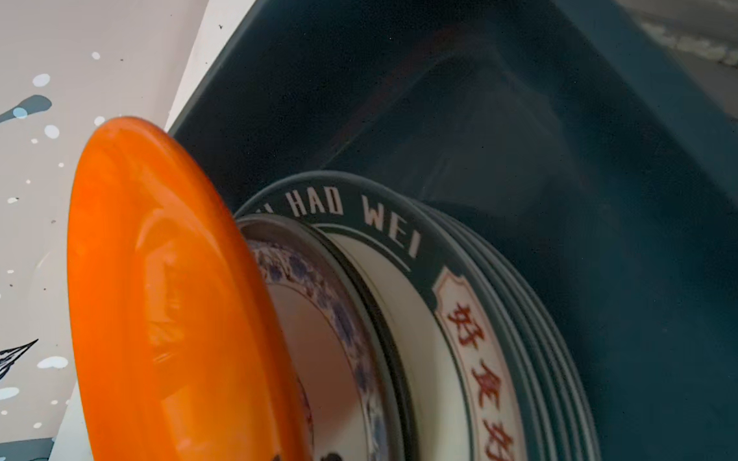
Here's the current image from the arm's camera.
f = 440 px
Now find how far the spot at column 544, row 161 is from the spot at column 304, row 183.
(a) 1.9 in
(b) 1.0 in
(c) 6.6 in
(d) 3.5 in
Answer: (d) 3.5 in
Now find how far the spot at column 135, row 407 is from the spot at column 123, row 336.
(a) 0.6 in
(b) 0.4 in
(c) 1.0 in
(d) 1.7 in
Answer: (c) 1.0 in
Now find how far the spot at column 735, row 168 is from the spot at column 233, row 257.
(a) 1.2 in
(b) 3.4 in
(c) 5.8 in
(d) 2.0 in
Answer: (b) 3.4 in
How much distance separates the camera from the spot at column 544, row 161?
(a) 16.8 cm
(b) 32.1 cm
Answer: (a) 16.8 cm
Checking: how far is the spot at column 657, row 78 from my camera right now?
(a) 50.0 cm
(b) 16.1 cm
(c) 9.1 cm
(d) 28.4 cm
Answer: (c) 9.1 cm
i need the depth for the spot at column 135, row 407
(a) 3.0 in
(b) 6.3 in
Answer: (b) 6.3 in
